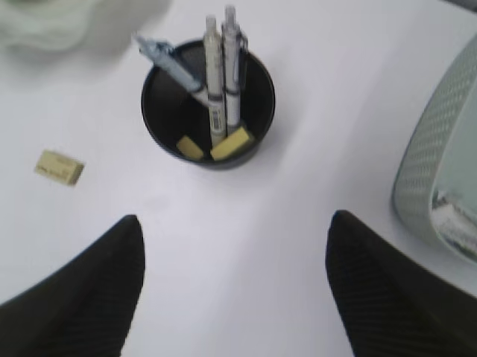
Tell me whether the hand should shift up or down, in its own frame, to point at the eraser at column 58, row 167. Down
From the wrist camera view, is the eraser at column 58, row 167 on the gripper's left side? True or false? True
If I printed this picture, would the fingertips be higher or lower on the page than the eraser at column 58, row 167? Lower
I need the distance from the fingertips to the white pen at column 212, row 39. Around 12.5 centimeters
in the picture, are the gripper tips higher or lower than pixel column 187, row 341 Higher
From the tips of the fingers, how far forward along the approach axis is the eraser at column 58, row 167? Around 18.1 centimeters
